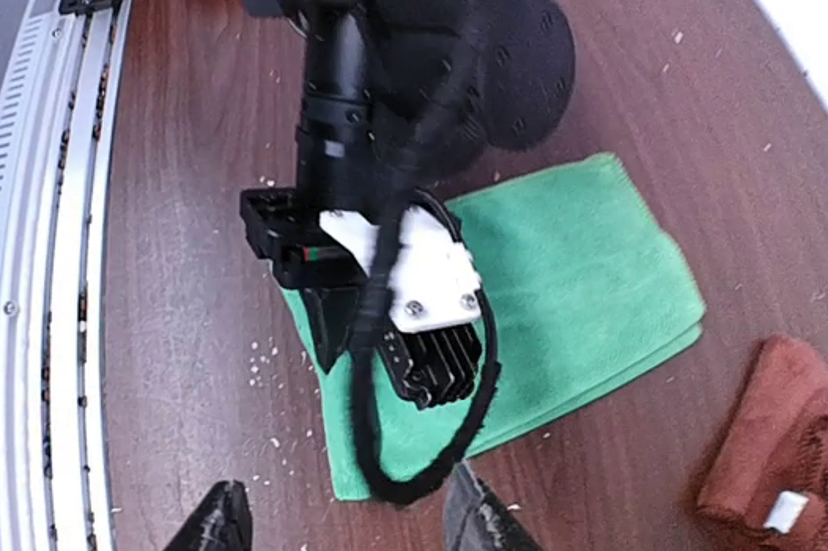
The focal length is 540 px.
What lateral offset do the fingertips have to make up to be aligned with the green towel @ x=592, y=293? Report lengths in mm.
Estimate: 166 mm right.
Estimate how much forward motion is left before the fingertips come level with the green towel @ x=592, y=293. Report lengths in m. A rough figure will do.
It's 0.22 m.
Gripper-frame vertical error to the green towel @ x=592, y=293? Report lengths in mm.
Go 89 mm down.
